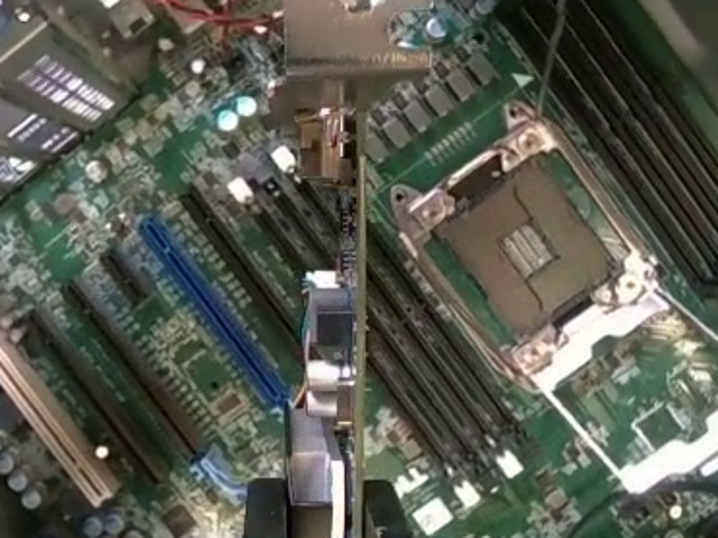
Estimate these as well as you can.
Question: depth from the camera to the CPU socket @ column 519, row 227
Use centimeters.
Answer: ~30.2 centimeters

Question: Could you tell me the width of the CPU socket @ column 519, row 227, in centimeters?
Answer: ~7.7 centimeters

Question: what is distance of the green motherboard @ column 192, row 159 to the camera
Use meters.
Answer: ~0.309 meters

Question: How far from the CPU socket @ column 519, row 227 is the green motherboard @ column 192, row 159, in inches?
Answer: ~5.3 inches

